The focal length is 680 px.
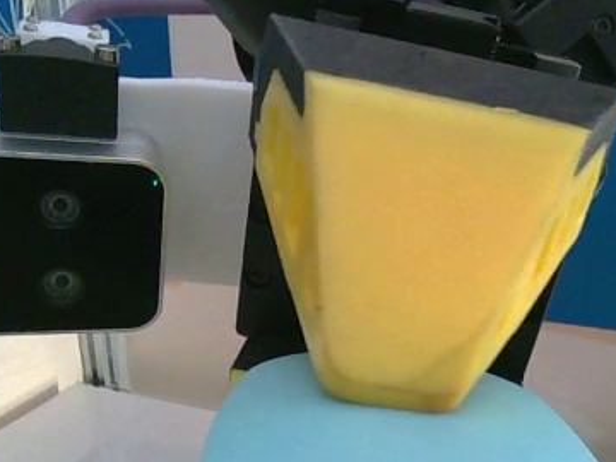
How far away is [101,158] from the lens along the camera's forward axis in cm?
14.2

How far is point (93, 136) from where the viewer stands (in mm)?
147

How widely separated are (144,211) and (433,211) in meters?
0.09

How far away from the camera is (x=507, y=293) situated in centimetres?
7.0

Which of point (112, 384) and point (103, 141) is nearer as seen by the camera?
point (103, 141)

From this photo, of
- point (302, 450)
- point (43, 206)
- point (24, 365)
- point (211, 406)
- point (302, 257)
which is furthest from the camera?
point (211, 406)

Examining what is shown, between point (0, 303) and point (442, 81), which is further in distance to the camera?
point (0, 303)

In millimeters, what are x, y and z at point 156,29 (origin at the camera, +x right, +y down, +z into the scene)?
(-160, -215, 757)

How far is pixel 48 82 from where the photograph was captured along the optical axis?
14.1 centimetres

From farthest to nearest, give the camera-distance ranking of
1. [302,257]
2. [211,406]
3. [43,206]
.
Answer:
[211,406] > [43,206] > [302,257]

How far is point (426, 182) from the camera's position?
0.07m

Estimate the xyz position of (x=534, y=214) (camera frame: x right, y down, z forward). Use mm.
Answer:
(25, -2, 72)

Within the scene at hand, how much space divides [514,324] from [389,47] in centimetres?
4.6

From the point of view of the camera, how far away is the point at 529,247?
71 millimetres

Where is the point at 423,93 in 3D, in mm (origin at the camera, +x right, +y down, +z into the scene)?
(13, -16, 77)

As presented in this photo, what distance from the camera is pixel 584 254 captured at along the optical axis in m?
0.62

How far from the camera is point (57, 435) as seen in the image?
0.71 metres

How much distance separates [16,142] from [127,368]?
31.15 inches

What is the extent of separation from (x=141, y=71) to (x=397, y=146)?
0.75 m

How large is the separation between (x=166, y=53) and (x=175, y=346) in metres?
0.35

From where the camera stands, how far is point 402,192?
7.3 cm

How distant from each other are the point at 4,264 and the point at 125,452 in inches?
23.07

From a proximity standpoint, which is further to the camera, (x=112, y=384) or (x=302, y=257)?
(x=112, y=384)
